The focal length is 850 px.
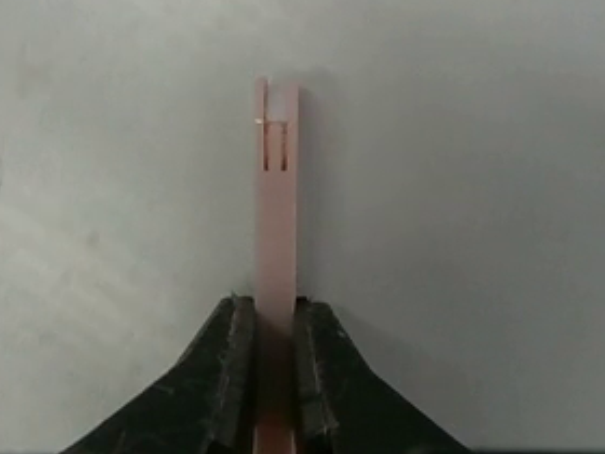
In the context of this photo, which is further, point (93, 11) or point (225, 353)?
point (93, 11)

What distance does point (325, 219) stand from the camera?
14.9cm

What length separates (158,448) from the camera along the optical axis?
0.083m

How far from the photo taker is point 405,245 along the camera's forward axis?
0.150 metres

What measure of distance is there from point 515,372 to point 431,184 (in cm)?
3.7

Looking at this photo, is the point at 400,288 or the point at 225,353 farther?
the point at 400,288

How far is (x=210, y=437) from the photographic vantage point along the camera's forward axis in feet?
0.283

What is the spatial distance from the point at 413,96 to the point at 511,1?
22 mm

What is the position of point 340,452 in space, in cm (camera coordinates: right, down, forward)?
(0.4, 2.1, 8.2)

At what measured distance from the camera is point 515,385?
0.155 meters

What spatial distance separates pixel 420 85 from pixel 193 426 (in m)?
0.078

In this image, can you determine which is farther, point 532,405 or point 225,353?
point 532,405

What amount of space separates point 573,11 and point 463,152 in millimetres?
30

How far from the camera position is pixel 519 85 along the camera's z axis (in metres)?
0.145

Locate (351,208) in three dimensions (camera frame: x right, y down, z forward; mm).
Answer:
(8, -3, 149)

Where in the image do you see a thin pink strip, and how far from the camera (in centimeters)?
(277, 171), 14.4 centimeters

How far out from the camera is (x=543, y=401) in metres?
0.155

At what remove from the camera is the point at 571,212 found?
14.9 centimetres
